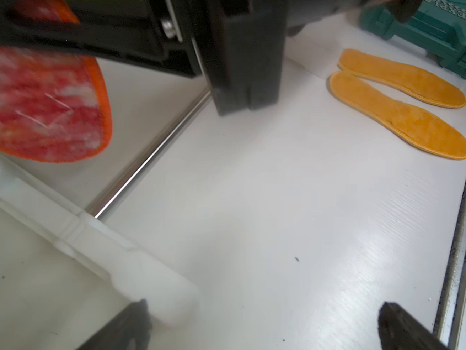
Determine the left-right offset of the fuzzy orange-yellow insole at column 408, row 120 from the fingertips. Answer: 22.1cm to the right
